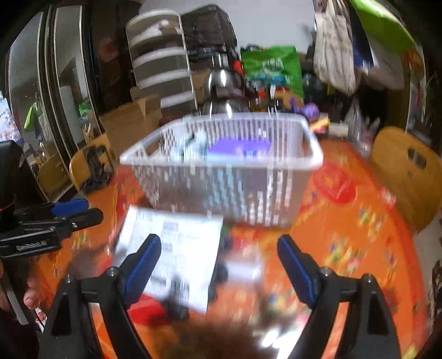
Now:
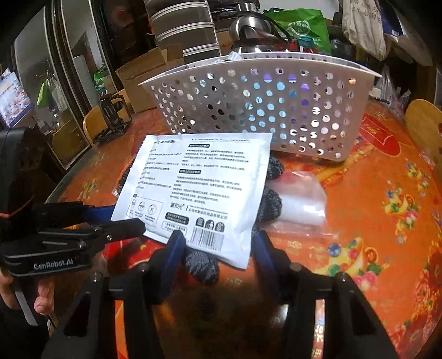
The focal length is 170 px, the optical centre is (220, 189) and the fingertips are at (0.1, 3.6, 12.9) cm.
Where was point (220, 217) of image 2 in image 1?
[186, 281]
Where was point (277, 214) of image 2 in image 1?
[225, 279]
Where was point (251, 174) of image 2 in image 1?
[207, 252]
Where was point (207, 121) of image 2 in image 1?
[178, 197]
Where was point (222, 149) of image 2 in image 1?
[187, 229]
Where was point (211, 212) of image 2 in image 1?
[180, 277]
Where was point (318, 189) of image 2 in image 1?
[260, 255]
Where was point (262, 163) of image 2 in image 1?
[215, 243]
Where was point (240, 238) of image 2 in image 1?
[200, 294]
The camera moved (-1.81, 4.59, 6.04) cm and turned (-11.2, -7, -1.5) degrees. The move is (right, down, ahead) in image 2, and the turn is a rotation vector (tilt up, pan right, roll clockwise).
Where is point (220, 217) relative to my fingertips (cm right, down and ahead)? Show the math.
In image 1: (186, 281)
Lens distortion: too large to triangulate
Depth: about 12.7 cm
Right of the camera = (x - centre x) * depth / focal length = (220 - 220) * 12.7 / 170 = 0.0 cm
Down from the camera = (y - centre y) * depth / focal length = (217 - 189) * 12.7 / 170 = 2.1 cm
Offset = (right, down, depth) - fingertips = (0.0, 2.1, 12.7) - (0.1, 3.6, 12.9) = (-0.1, -1.5, -0.2) cm
Would closing now pinch that exact spot? maybe
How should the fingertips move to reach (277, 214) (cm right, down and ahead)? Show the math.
In image 1: (225, 279)
Lens distortion: significant, but it mostly cancels in the depth
Without the rotation = (225, 279) rotated by (11.2, 7, 1.5) degrees = (243, 241)
Shift in x = 243 - 277 = -34 px
Pixels from centre = 243 - 220 = 23 px
Depth = (focal length * move right - pixels from centre * move ahead) / shift = (170 * (-1.81) - 23 * 6.04) / (-34) = (-307.7 - 138.92) / (-34) = -446.62 / (-34) = 13.1 cm
Right of the camera: about 4.7 cm
Down from the camera: about 2.1 cm
Offset = (right, down, depth) - fingertips = (4.7, 2.1, 13.1) - (0.1, 3.6, 12.9) = (4.6, -1.5, 0.2) cm
Would closing now pinch that exact spot? maybe
